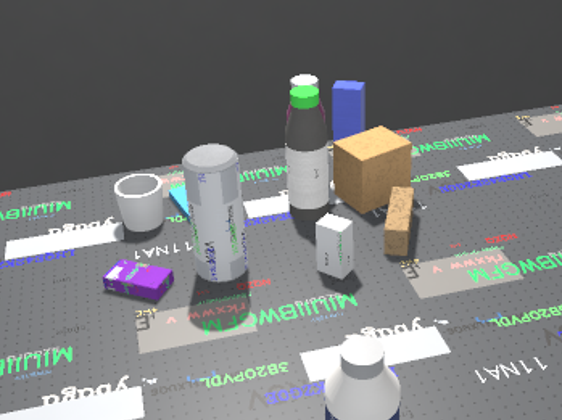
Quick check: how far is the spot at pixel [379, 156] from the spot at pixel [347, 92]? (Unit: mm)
146 mm.
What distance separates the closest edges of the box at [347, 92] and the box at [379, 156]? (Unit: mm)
69 mm.
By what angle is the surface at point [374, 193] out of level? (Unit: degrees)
90°.
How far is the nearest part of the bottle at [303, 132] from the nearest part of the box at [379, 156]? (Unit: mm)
20 mm.
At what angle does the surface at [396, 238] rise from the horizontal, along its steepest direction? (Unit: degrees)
89°.
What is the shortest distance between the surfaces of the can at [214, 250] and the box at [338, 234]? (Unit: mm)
71 mm.
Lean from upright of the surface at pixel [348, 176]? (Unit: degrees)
0°.
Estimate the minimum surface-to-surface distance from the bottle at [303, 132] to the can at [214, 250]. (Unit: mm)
93 mm.
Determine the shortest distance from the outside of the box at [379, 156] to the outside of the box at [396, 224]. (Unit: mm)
14 mm.
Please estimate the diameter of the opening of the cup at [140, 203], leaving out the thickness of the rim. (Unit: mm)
46 mm.
